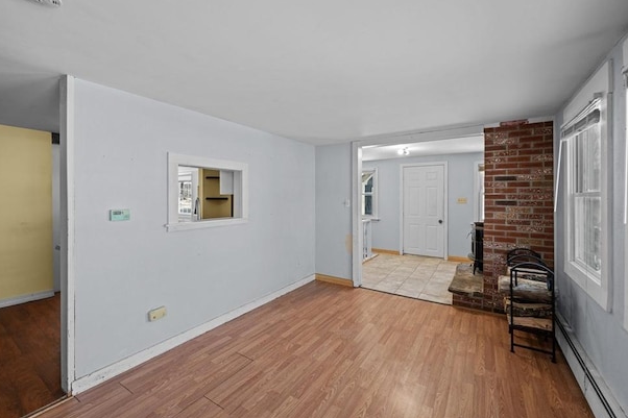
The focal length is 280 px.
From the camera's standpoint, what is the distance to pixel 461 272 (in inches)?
176

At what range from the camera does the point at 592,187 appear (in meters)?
2.16

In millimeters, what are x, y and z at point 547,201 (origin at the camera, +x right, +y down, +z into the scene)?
(2572, -81, 3098)

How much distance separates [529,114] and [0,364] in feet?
18.3

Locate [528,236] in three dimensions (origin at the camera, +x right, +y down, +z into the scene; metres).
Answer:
(2.45, 0.31, 3.21)

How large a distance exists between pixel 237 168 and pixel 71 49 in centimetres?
185

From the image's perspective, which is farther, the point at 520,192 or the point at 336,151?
the point at 336,151

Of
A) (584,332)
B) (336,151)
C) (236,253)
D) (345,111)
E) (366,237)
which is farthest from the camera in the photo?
(366,237)

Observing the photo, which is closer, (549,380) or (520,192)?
(549,380)

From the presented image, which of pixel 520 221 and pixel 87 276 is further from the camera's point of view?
pixel 520 221

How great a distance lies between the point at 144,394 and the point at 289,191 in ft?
9.62

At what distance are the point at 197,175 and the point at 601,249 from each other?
16.9 ft

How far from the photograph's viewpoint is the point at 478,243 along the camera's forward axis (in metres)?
4.56

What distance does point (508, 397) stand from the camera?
6.56 ft

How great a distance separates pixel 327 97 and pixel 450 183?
477 cm

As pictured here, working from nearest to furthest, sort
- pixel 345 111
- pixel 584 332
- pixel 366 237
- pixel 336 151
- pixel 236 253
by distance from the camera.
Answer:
pixel 584 332
pixel 345 111
pixel 236 253
pixel 336 151
pixel 366 237

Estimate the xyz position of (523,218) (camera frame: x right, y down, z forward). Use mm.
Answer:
(2407, 107, 3228)

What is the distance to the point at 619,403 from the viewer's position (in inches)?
61.1

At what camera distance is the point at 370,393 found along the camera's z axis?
2.05m

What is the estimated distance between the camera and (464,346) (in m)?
2.70

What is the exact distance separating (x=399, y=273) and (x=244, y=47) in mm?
4623

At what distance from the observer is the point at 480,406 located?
1.92m

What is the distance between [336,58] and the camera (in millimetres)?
1799
